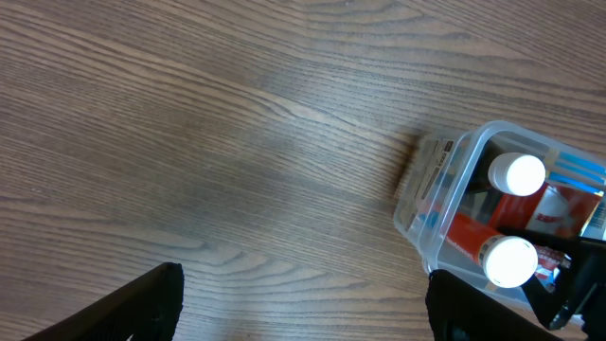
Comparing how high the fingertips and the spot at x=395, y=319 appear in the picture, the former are higher.
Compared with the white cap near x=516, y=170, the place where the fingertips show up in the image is lower.
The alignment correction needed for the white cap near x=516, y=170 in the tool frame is 14.8 centimeters right and 2.0 centimeters down.
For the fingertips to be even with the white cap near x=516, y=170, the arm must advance 12.0 centimeters.
